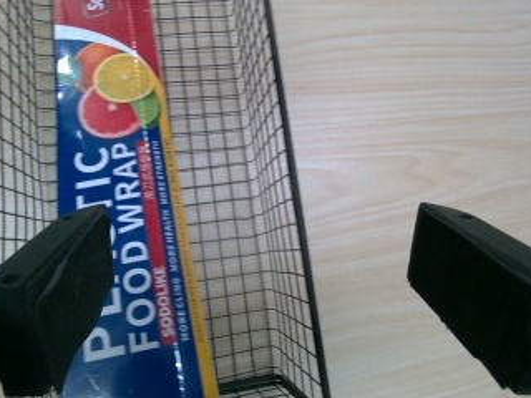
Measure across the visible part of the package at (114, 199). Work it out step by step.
Real size ~ 4.7 cm
Edges: (58, 201), (179, 197)
Size in the image = sqrt((179 - 58)**2 + (201 - 197)**2) = 121 px
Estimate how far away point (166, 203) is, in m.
0.14
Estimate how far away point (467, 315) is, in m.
0.08
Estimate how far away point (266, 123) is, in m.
0.27
